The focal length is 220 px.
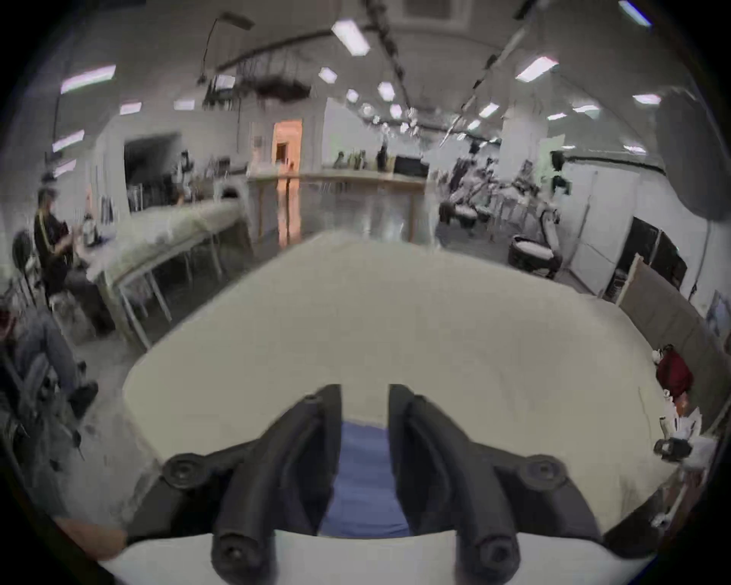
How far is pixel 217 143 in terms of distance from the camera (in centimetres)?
463.0

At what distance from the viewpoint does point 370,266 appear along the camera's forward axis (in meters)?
0.830

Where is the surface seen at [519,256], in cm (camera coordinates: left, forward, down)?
(-182.9, 213.8, -44.3)

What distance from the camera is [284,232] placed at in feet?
8.565

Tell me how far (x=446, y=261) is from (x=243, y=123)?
26.116ft

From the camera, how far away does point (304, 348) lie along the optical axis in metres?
0.454

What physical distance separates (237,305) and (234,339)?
151mm

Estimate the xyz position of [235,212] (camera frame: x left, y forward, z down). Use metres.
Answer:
(1.014, 1.409, -0.625)

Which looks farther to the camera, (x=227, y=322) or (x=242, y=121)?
(x=242, y=121)

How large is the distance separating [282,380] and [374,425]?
0.625ft

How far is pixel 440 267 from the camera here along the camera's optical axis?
88.5 centimetres

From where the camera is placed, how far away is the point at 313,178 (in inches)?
67.00

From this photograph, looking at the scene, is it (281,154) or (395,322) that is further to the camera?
(281,154)

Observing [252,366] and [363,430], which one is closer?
[363,430]

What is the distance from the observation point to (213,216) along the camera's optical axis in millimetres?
1199

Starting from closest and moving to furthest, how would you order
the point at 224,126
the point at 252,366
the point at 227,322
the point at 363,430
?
the point at 363,430
the point at 252,366
the point at 227,322
the point at 224,126

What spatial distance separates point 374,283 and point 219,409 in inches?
22.49

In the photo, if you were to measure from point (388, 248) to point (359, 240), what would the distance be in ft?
0.537

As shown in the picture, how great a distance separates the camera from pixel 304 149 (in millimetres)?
5750

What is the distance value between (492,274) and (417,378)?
73.7 centimetres

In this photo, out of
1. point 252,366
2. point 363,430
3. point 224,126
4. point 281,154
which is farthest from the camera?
point 281,154

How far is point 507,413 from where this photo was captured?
1.059ft

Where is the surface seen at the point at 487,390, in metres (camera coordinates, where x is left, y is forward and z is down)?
(-0.251, 0.375, 0.202)
